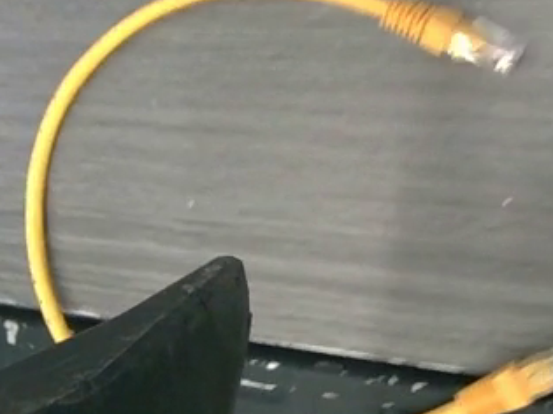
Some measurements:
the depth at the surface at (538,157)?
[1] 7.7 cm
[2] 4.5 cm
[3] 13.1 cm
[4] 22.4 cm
4
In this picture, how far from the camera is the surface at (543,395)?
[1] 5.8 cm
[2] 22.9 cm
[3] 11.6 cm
2
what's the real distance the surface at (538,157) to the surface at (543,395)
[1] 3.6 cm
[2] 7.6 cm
2
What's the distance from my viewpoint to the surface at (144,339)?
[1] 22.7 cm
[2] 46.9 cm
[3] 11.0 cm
3
